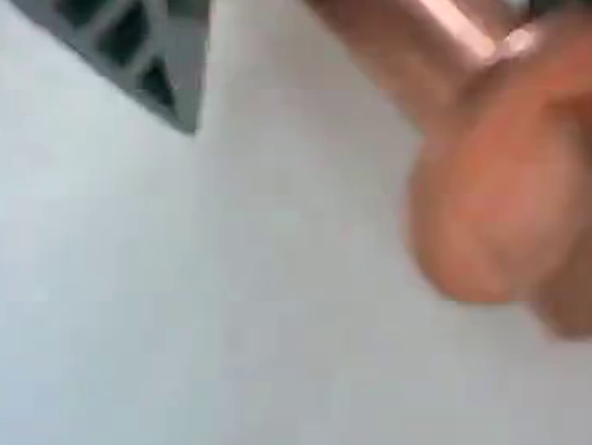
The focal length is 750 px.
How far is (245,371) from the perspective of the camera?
0.384ft

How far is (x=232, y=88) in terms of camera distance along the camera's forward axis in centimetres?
10.1

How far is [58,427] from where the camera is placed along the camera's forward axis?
0.113 m

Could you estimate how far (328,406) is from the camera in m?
0.123

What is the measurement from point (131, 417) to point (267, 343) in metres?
0.024

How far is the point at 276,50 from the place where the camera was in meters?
0.101

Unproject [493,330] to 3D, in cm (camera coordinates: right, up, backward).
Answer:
(3.2, -1.8, -12.5)

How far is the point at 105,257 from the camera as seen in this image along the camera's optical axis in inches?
4.15

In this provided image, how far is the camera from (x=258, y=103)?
103mm

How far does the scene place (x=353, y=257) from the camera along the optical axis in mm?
115

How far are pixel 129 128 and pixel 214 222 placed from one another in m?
0.018

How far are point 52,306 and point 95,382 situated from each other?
14mm

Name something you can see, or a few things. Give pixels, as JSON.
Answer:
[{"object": "copper bolt", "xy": [536, 167]}]

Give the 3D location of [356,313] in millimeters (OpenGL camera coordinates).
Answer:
(9, -14, -118)
